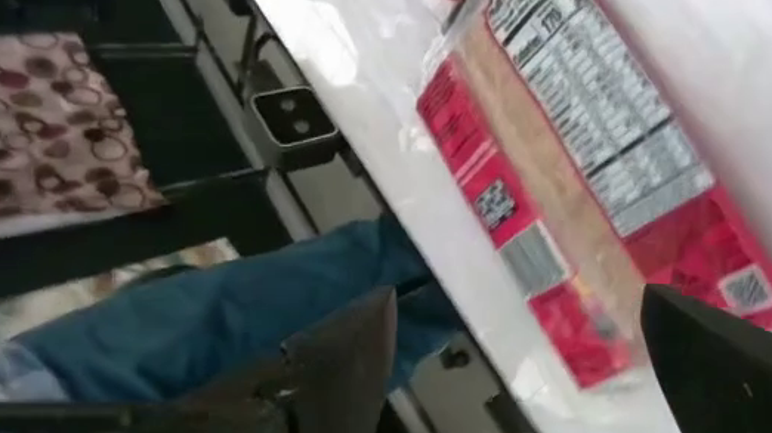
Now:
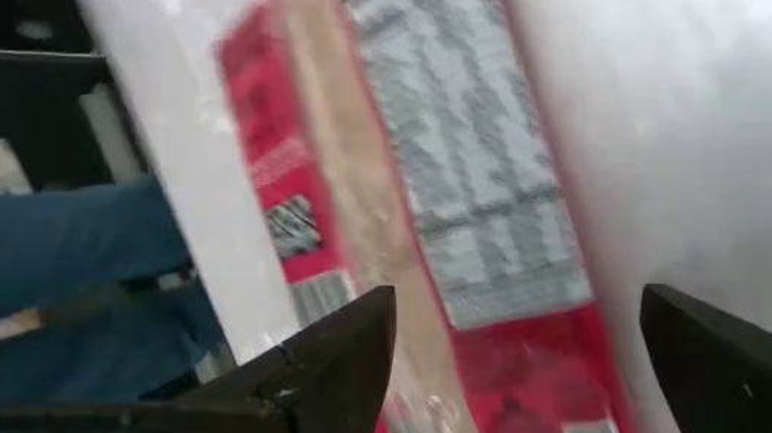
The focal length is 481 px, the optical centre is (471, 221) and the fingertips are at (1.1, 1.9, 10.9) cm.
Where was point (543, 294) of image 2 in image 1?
[680, 190]
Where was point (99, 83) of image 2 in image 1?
[337, 152]
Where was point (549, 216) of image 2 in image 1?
[671, 136]
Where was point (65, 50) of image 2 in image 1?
[317, 135]
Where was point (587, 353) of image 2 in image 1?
[723, 222]
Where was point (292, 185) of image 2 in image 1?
[488, 175]
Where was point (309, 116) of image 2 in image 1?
[493, 124]
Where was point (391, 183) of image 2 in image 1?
[559, 152]
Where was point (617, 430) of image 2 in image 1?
[761, 270]
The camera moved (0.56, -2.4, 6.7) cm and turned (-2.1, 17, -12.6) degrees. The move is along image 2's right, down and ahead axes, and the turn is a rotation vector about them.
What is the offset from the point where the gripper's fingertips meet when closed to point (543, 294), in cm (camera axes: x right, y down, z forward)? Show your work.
Match in image 1: (680, 190)
Lens distortion: small
Without the rotation = (680, 190) rotated by (2.1, -17, 12.6) degrees = (530, 203)
Parallax in y = 203 - 294 = -91 px
Pixels from centre = 203 - 221 = -18 px
Depth = (focal length * move down - pixels from centre * move ahead) / parallax = (481 * (-2.4) - (-18) * 6.7) / (-91) = (-1154.4 - (-120.6)) / (-91) = -1033.8 / (-91) = 11.4 cm
Right of the camera = (x - centre x) * depth / focal length = (543 - 471) * 11.4 / 481 = 1.7 cm
Down from the camera = (y - centre y) * depth / focal length = (294 - 221) * 11.4 / 481 = 1.7 cm
Offset = (right, down, depth) - fingertips = (1.7, 1.7, 11.4) - (1.1, 1.9, 10.9) = (0.6, -0.2, 0.5) cm
Would closing now pinch that exact spot? yes
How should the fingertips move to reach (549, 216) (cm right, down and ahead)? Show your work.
Match in image 1: (671, 136)
Lens distortion: small
Without the rotation = (671, 136) rotated by (2.1, -17, 12.6) degrees = (534, 153)
Parallax in y = 153 - 216 = -63 px
Pixels from centre = 153 - 221 = -68 px
Depth = (focal length * move down - pixels from centre * move ahead) / parallax = (481 * (-2.4) - (-68) * 6.7) / (-63) = (-1154.4 - (-455.6)) / (-63) = -698.8 / (-63) = 11.1 cm
Right of the camera = (x - centre x) * depth / focal length = (549 - 471) * 11.1 / 481 = 1.8 cm
Down from the camera = (y - centre y) * depth / focal length = (216 - 221) * 11.1 / 481 = -0.1 cm
Offset = (right, down, depth) - fingertips = (1.8, -0.1, 11.1) - (1.1, 1.9, 10.9) = (0.7, -2.0, 0.2) cm
Would closing now pinch that exact spot? no
